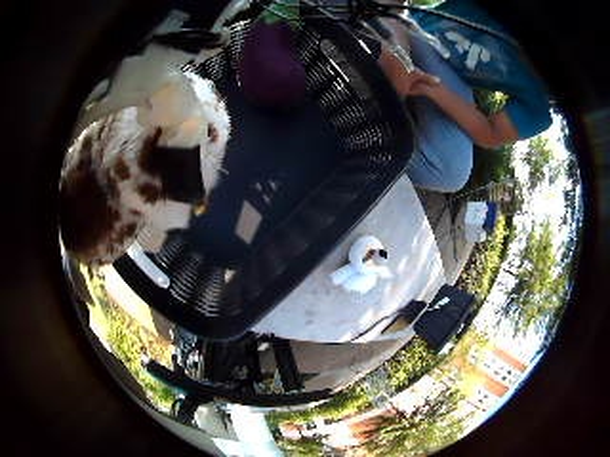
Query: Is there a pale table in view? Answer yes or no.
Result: yes
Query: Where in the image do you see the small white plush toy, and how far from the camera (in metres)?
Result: 359,263, 0.26 m
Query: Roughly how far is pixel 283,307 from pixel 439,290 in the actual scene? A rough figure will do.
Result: 1.18 m
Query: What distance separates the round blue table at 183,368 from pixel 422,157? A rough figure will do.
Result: can't see any round blue table
